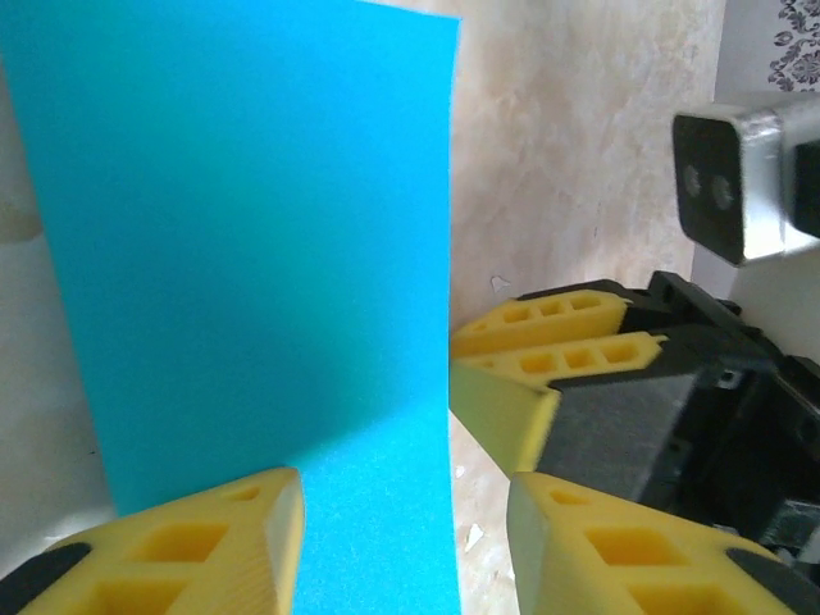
From where this photo was taken, how far away is the turquoise-blue paper sheet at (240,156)? Use a full sentence.
The turquoise-blue paper sheet lies at roughly 0.100 m from the camera.
What lateral offset do the fingertips have to make up to be aligned with the turquoise-blue paper sheet? Use a full sentence.
Centering the tool tip on the turquoise-blue paper sheet calls for a sideways translation of 0.033 m left.
To have my jaws aim straight at the turquoise-blue paper sheet, which way in my camera view: up or down? Use a full sentence.
To point straight at the turquoise-blue paper sheet, the robot's hand shifts in its camera picture up.
